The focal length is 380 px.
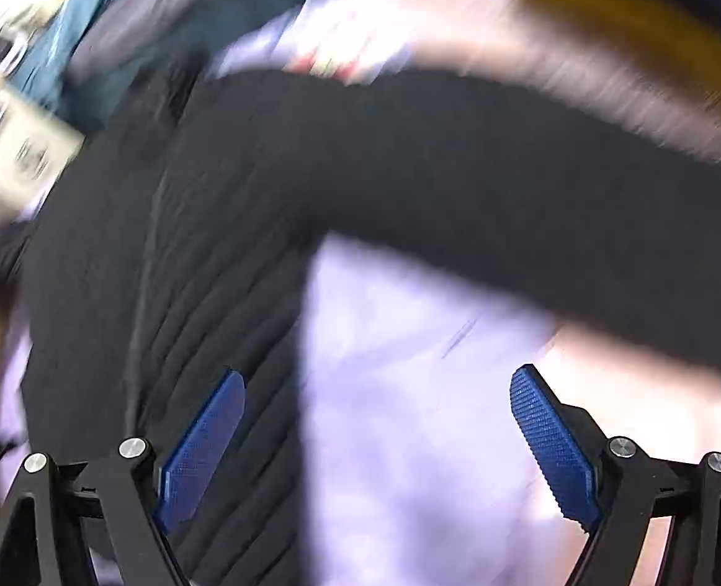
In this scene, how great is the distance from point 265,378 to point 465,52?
34.4cm

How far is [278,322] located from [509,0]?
0.40 m

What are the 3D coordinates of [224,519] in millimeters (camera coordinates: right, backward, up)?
(-107, -248, -178)

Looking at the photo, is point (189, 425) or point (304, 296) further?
point (304, 296)

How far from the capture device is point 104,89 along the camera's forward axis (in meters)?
1.15

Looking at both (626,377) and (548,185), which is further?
(548,185)

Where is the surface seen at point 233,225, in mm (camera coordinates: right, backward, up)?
(-117, -335, 61)

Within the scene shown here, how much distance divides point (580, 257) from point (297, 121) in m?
0.27

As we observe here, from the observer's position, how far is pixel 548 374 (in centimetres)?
22.4

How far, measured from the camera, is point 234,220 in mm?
335

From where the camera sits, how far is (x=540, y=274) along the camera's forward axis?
239mm

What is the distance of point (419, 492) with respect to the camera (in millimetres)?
237

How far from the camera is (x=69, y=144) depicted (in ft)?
3.84

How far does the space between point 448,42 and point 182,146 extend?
30.6 cm

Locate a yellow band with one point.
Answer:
(644, 43)

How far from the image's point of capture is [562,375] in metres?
0.22

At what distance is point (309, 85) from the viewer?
348mm
